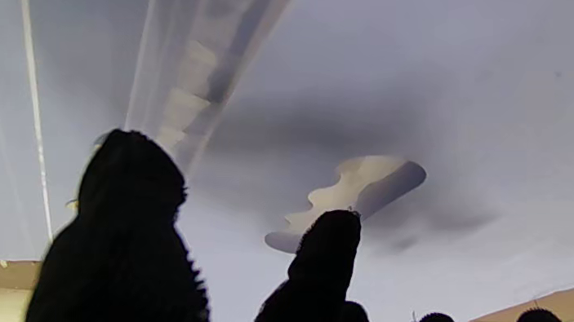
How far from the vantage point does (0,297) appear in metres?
0.42

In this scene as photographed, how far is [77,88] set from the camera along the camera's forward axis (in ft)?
0.47

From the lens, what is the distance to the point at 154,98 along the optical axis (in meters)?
0.14

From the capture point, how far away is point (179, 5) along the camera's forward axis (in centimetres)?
11.3

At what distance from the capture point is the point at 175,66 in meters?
0.13

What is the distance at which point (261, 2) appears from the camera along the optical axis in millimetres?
110

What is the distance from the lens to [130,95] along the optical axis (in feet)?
0.47
